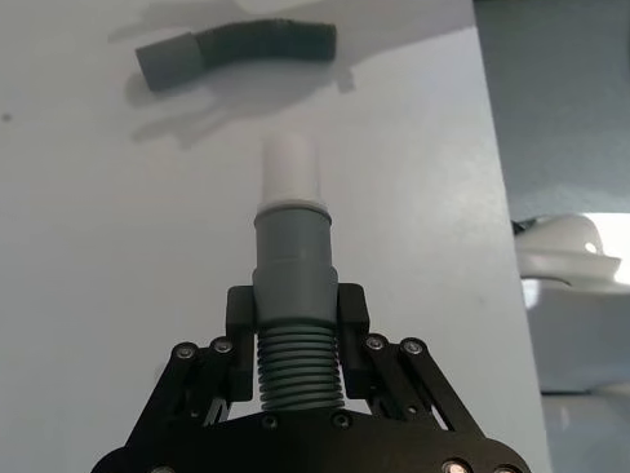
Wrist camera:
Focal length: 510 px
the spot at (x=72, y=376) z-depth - 24 centimeters
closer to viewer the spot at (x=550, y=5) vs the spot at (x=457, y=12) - the spot at (x=457, y=12)
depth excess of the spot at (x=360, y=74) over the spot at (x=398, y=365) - 20 centimeters
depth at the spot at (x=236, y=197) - 30 centimeters
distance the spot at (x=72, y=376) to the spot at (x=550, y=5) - 140 centimeters
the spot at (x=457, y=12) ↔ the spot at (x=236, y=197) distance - 21 centimeters
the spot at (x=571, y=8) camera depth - 129 centimeters
